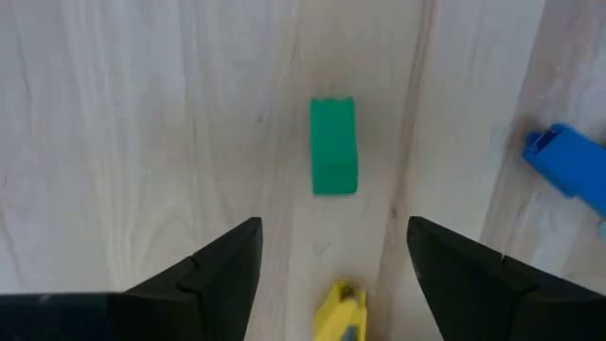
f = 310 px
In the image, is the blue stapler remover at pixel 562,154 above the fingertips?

Yes.

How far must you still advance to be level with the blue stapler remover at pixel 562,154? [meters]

Roughly 0.019 meters.

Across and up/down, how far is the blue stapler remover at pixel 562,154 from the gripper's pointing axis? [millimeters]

Right: 92 millimeters and up: 21 millimeters.

